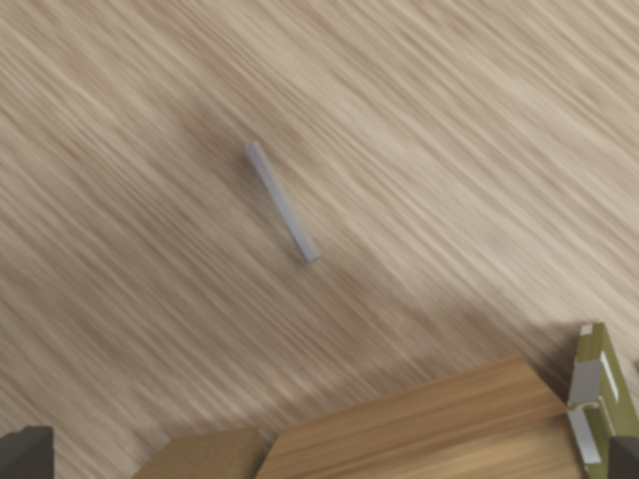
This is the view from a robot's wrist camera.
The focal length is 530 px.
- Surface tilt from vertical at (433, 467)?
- Roughly 90°.
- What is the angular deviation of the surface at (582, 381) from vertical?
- Roughly 0°.
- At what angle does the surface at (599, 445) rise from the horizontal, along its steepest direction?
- Roughly 22°.
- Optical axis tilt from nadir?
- Roughly 8°.
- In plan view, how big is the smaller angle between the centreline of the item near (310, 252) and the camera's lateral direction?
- Roughly 61°.
